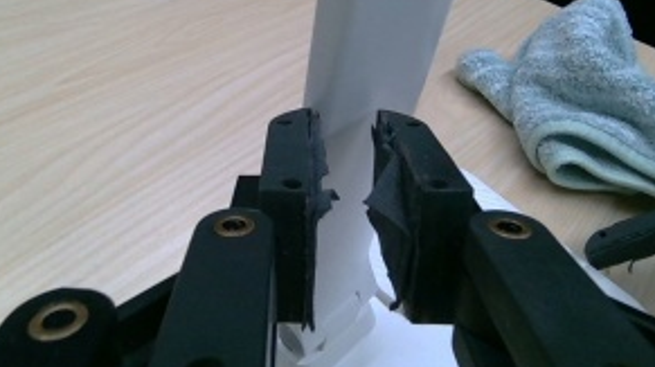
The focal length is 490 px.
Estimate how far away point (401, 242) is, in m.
0.082
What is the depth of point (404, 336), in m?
0.196
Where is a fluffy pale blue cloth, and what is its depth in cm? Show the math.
Position in the image: (611, 133)
Edge pixels: (530, 157), (639, 66)
Apparent size = sqrt((639 - 530)^2 + (157 - 66)^2) = 142 px
Physical size: about 7.7 cm
Distance = focal length * physical size / apparent size = 490 * 7.7 / 142 = 26.6 cm
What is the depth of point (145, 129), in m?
0.288
